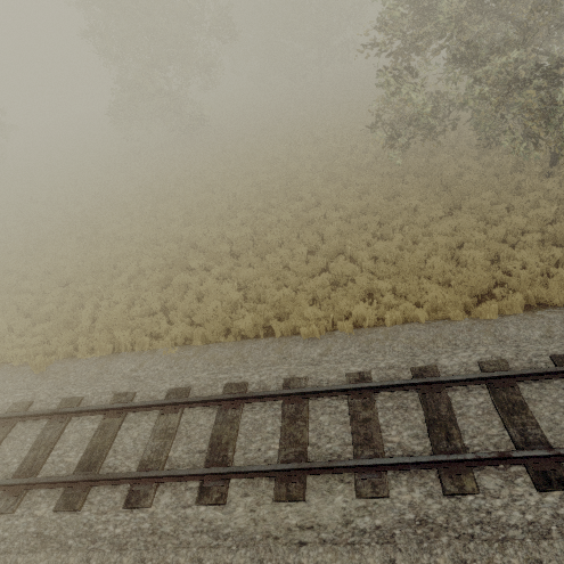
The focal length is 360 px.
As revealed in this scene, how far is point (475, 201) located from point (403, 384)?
929 centimetres

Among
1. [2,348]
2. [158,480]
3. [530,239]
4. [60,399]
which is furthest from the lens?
[2,348]

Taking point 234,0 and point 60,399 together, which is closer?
point 60,399

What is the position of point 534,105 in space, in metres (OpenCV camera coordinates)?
(7.34, -5.13, 9.89)

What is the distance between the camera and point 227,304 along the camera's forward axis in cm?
1193

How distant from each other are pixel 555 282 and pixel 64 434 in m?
12.3

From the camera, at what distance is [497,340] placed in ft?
26.7

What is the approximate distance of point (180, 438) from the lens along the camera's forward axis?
7.87m

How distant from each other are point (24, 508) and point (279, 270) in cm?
854

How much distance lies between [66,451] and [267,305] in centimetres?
587

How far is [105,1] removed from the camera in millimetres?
23927

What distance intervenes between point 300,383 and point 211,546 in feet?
10.5

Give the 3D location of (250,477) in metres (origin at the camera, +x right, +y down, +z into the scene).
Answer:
(-0.55, 3.48, 6.83)

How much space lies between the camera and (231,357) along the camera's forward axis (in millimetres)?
9559

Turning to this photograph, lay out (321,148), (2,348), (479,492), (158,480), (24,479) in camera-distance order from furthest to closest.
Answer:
(321,148), (2,348), (24,479), (158,480), (479,492)

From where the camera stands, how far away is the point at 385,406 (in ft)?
24.1

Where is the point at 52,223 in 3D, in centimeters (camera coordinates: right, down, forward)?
(-1295, -337, 2120)

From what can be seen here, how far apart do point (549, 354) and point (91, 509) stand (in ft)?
30.7

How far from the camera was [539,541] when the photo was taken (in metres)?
5.33

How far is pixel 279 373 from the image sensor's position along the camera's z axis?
340 inches

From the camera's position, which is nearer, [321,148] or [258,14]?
[321,148]

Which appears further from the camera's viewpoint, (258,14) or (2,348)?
(258,14)

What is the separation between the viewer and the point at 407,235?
12436 mm
